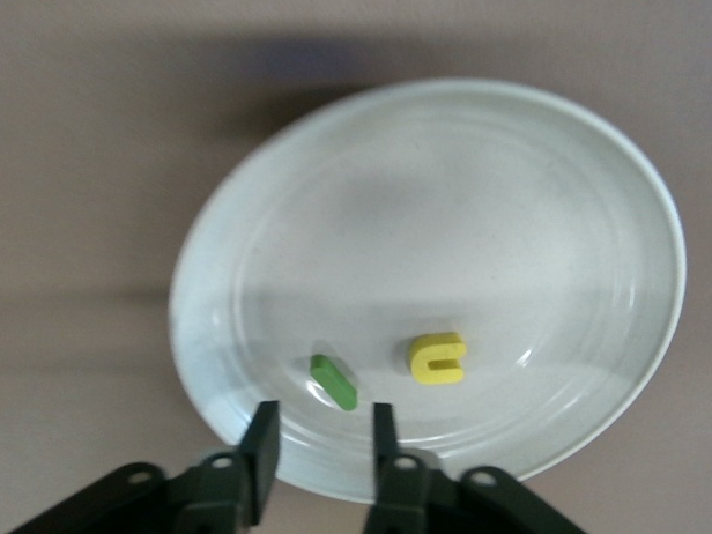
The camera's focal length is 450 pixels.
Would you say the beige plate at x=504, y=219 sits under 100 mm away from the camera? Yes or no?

no

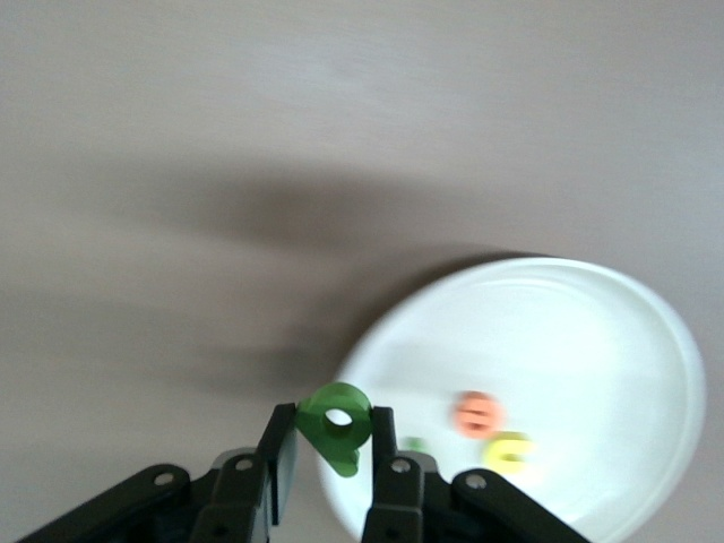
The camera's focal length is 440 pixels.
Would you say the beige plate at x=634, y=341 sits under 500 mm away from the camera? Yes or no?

yes

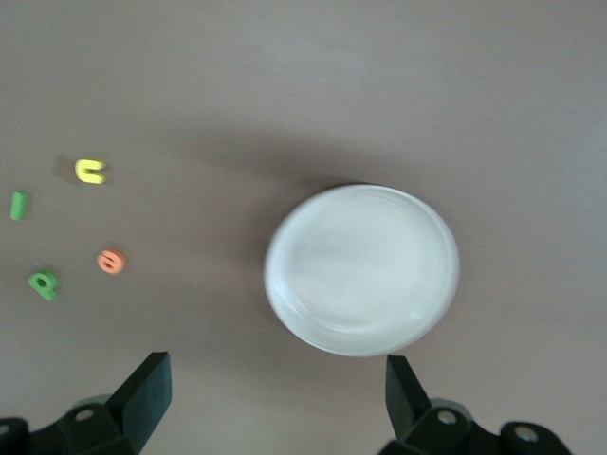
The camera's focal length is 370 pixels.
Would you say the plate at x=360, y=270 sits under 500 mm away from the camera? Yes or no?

yes

